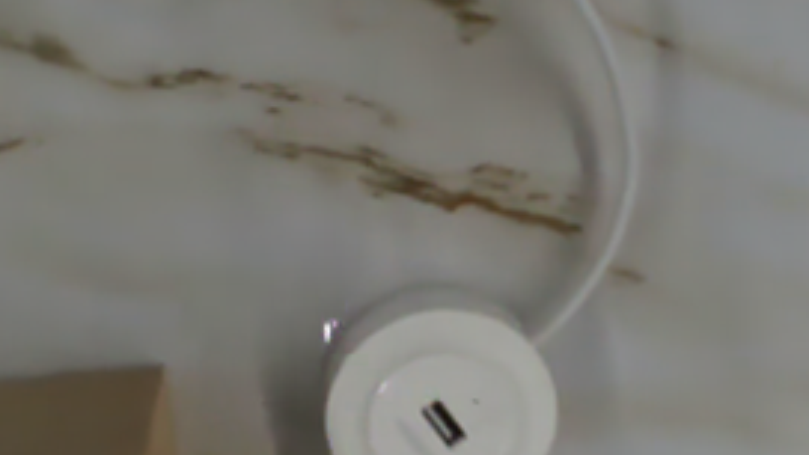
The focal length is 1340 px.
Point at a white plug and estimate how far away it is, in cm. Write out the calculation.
Position in the image: (441, 394)
Opposite edges: (328, 404), (554, 404)
Span in pixels = 554 − 328 = 226 px
Real span ≈ 5.7 cm
Depth = focal length × real span / span in pixels = 1340 × 5.7 / 226 = 33.8 cm
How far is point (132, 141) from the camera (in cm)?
33.7
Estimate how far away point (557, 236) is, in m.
0.35
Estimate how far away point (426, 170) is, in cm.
34.4
